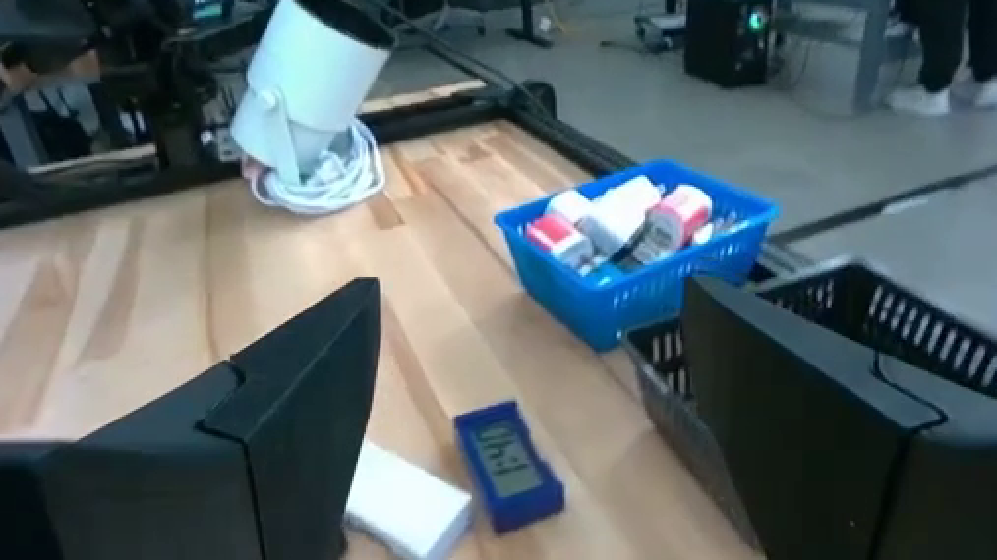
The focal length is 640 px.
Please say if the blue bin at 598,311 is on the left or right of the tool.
right
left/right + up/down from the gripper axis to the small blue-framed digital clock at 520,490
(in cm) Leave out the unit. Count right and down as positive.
0.5, 16.7
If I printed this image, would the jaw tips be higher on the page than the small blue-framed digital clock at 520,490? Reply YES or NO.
YES
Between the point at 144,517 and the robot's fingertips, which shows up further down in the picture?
the point at 144,517
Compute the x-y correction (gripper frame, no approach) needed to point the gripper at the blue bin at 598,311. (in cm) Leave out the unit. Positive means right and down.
5.3, 12.6
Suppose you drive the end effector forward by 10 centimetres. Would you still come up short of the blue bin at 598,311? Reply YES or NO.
YES
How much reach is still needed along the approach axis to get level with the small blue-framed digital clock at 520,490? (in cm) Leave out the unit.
12.9
